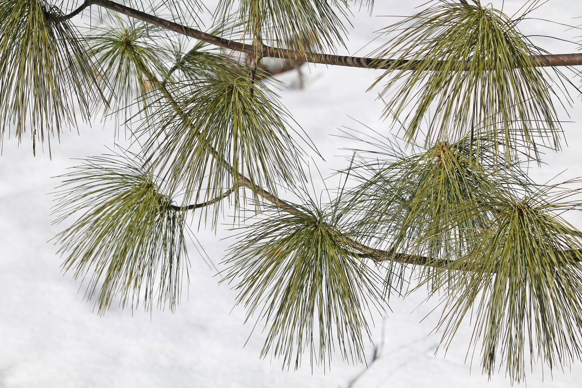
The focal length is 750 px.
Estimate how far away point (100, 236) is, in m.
0.565
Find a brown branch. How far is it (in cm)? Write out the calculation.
Location: (205, 203)
Opposite edges: (172, 208), (235, 189)
Size in the image = sqrt((235 - 172)^2 + (208 - 189)^2) = 66 px
Actual size: about 4.6 cm
Distance = focal length * actual size / size in the image = 750 * 4.6 / 66 = 52.3 cm
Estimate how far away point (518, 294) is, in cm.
44.4
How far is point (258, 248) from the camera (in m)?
0.522
